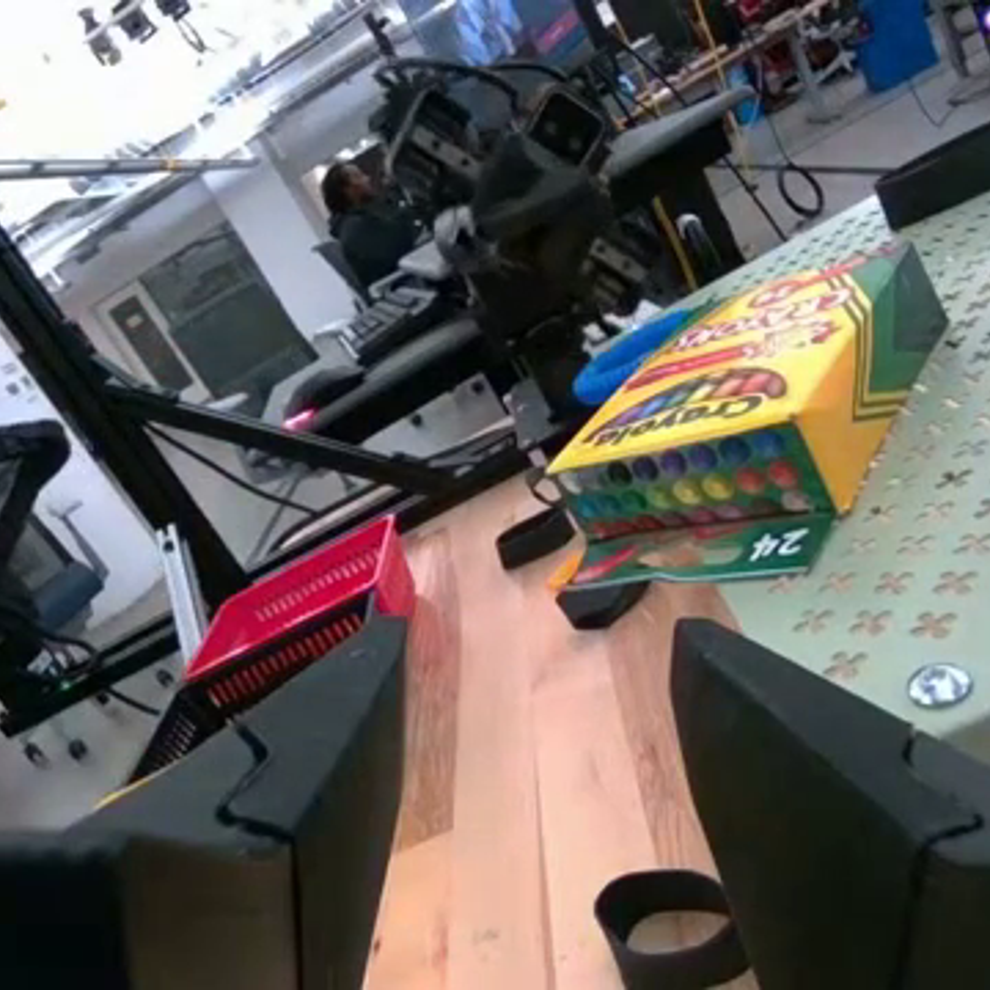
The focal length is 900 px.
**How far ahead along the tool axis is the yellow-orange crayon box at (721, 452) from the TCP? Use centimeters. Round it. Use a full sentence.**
To be level with the yellow-orange crayon box at (721, 452), the gripper must still advance 10 centimeters.

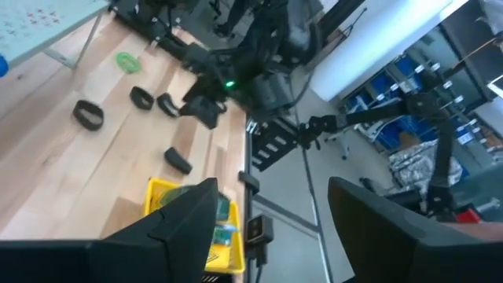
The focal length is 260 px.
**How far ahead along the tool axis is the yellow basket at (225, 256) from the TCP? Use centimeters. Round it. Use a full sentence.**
To be level with the yellow basket at (225, 256), the gripper must still advance 17 centimeters.

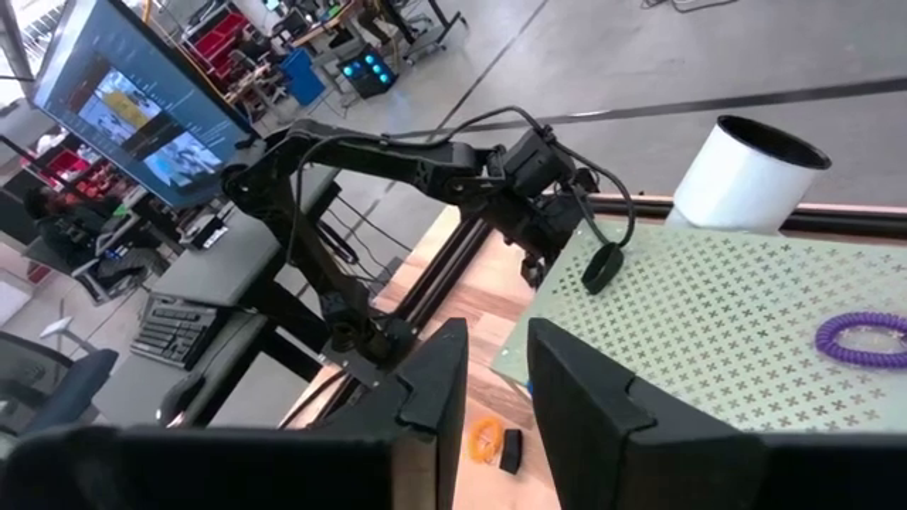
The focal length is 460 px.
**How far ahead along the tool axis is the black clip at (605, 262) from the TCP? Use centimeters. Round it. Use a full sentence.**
To be level with the black clip at (605, 262), the gripper must still advance 35 centimeters.

